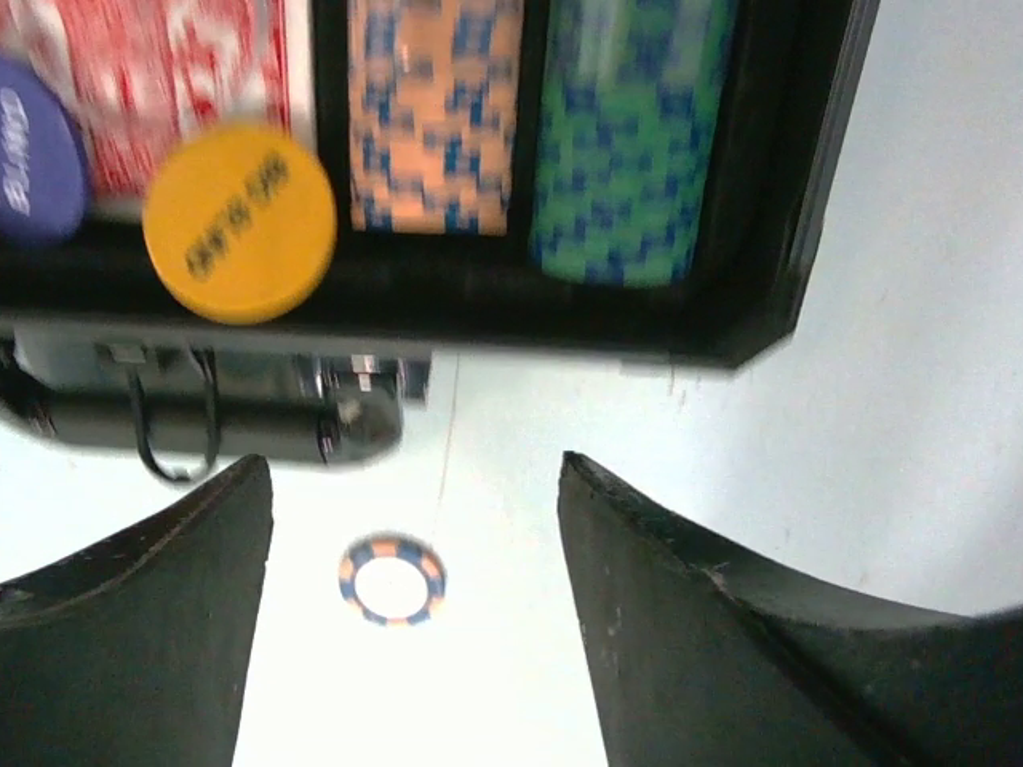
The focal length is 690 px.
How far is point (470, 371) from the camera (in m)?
0.222
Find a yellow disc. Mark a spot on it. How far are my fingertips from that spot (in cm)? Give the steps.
Where the fingertips would meet: at (414, 465), depth ≈ 14.9 cm
Yellow disc: at (238, 211), depth ≈ 16.6 cm
Forward = object depth - fingertip depth = 16.6 - 14.9 = 1.7 cm
Right of the fingertips ≈ -4.2 cm
Down from the fingertips ≈ -5.9 cm
Distance = √(forward² + right² + down²) = √(1.7² + (-4.2)² + (-5.9)²) = 7.4 cm
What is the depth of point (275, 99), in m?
0.163
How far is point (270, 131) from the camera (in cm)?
16.4
